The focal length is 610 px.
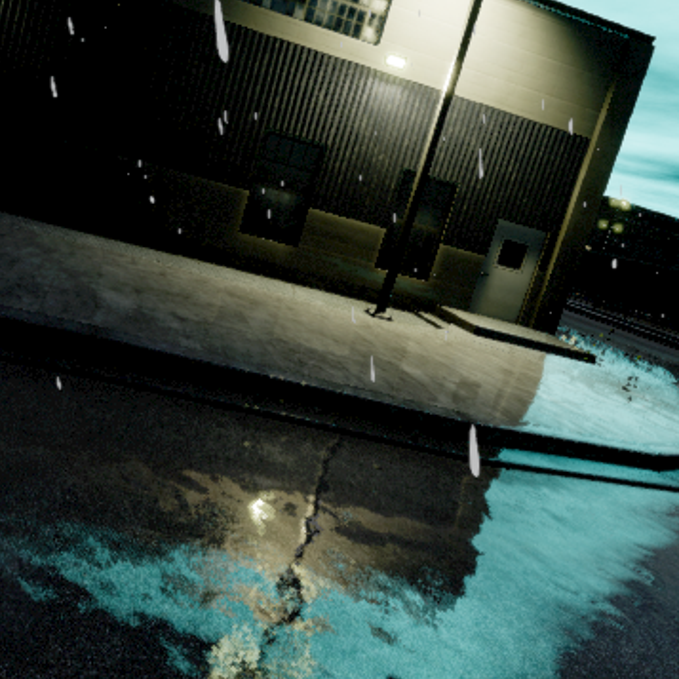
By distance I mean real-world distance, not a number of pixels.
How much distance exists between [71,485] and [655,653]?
3730 mm

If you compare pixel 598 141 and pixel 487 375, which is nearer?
pixel 487 375

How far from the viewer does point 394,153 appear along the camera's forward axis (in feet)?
47.8

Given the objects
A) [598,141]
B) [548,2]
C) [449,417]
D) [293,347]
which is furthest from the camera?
[598,141]

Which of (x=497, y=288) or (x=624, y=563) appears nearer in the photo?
(x=624, y=563)

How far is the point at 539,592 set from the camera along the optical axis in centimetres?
457

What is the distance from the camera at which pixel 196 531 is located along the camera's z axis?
3.70 m

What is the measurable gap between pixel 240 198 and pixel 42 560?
11.7 meters

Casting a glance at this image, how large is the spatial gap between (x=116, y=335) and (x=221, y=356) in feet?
3.59

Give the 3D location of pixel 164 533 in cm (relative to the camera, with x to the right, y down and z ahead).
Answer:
(-103, 110, 356)

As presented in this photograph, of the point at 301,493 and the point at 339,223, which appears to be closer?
the point at 301,493

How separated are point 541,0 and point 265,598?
50.3 ft

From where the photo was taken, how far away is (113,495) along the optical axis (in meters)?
3.72

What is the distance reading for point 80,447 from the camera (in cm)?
409

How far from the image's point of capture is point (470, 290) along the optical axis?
16181 millimetres

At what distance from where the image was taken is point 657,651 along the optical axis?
441 centimetres

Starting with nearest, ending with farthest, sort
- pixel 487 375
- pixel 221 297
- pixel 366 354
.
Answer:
1. pixel 366 354
2. pixel 221 297
3. pixel 487 375

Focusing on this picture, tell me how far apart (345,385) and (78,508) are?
12.0 feet

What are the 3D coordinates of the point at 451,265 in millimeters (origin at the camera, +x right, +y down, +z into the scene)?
(2711, -1946, 15827)

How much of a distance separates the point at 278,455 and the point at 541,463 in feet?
11.1

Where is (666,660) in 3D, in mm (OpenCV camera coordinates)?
(1918, 1899, 4349)

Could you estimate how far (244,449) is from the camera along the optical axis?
502cm

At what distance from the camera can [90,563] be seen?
308 centimetres
